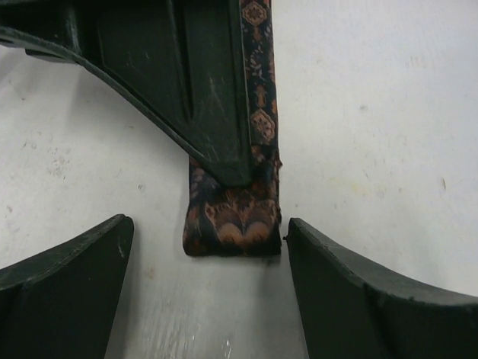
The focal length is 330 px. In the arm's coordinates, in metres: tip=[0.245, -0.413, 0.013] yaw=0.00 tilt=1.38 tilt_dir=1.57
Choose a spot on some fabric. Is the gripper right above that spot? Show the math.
Fabric: at (233, 221)
Going straight down, the gripper lands at: (207, 224)
Gap right in the picture ≈ 0.011 m
Gap up in the picture ≈ -0.003 m
Picture right, in the arm's axes = (cos(yaw), sin(yaw)) = (cos(0.00), sin(0.00)) = (1.000, 0.000)
Picture up, in the arm's axes = (-sin(yaw), cos(yaw)) = (0.000, 1.000)
Move = gap right · picture right + gap up · picture up = 0.011 · (1.000, 0.000) + (-0.003) · (0.000, 1.000) = (0.011, -0.003) m
Target = tip + move = (0.245, -0.413) + (0.011, -0.003) = (0.256, -0.416) m
Length of the move = √(0.011² + (-0.003)²) = 0.011 m
Lined up (within 0.02 m)? 0.011 < 0.02, so yes
